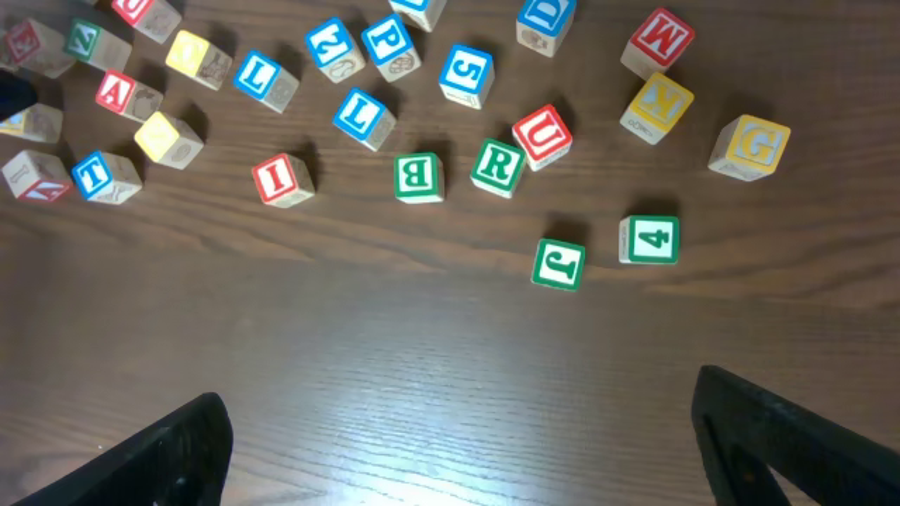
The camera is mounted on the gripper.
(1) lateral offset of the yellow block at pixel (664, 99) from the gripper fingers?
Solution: Looks like 13.9 cm right.
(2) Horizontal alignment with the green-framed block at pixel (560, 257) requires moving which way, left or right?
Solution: Right.
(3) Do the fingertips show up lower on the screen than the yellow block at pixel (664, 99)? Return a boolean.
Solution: True.
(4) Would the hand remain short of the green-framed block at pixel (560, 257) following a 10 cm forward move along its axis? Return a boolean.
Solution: True
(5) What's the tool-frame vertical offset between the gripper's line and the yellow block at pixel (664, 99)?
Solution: I'd say 3.9 cm up.
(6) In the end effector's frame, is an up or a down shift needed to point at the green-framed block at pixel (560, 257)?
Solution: Shift down.
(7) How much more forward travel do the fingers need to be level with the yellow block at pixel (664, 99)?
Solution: Looks like 23.4 cm.
